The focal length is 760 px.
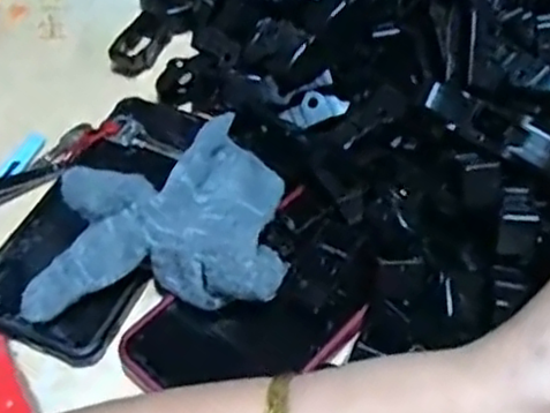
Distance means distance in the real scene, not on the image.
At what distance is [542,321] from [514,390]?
2.6 cm

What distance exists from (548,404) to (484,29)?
197 mm

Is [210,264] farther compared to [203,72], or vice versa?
[203,72]

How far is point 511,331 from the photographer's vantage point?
264mm

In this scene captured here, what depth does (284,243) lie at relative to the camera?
1.219ft

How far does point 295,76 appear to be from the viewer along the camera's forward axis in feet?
1.338

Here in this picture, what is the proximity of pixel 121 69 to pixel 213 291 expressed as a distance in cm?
20.3

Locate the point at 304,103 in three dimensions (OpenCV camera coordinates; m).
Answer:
(0.016, -0.056, 0.411)

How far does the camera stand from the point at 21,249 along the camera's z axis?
389 mm

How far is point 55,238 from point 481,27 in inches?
9.24

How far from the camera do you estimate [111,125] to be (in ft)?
1.436

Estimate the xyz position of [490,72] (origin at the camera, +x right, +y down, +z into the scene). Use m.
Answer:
(0.107, -0.067, 0.376)

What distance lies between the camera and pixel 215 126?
419mm

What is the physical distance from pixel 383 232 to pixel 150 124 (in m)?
0.169

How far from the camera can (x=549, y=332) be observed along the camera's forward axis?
25.4 centimetres

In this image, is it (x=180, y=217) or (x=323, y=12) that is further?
(x=323, y=12)

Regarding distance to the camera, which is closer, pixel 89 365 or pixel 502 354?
pixel 502 354

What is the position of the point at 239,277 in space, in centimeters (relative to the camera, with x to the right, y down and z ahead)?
(-1.6, 3.1, 33.4)

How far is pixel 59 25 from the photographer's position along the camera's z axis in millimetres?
530

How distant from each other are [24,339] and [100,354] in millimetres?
36

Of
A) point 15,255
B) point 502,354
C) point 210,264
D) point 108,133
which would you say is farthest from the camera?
point 108,133

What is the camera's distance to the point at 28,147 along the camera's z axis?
0.444 m

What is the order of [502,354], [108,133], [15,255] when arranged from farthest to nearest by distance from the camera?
[108,133], [15,255], [502,354]
